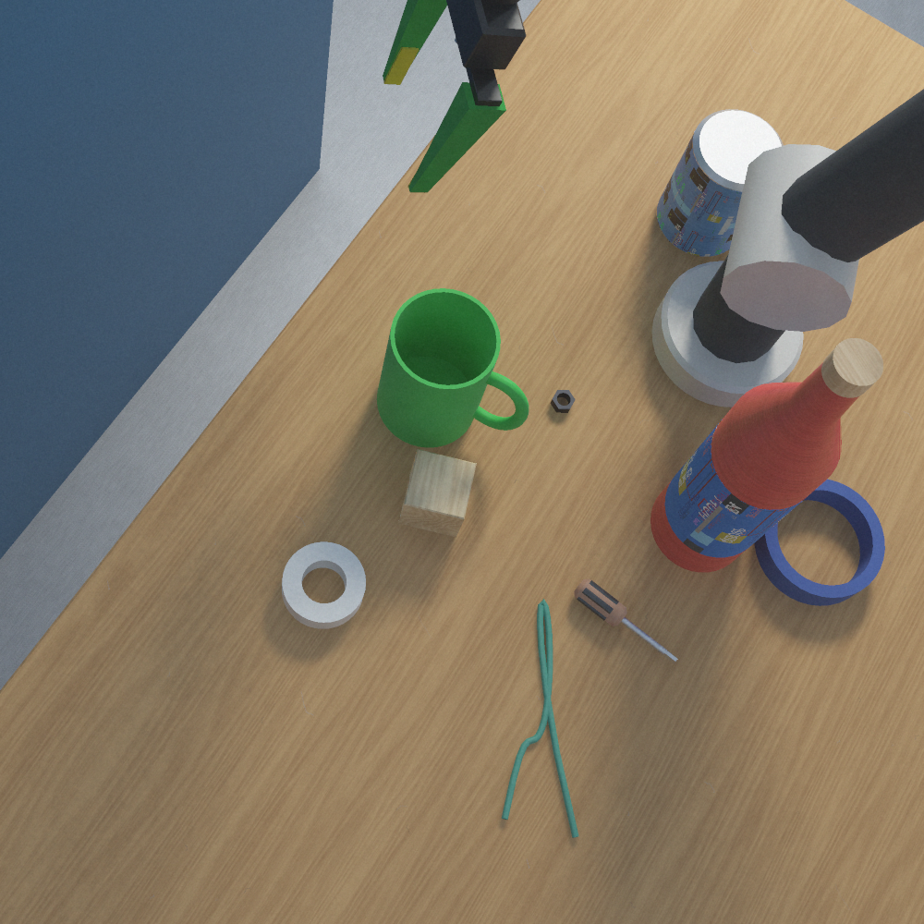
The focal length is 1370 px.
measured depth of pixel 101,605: 969 millimeters.
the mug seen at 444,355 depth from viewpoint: 1062 millimeters.
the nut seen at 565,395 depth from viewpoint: 1073 millimeters.
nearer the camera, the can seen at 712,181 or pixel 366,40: The can seen at 712,181.
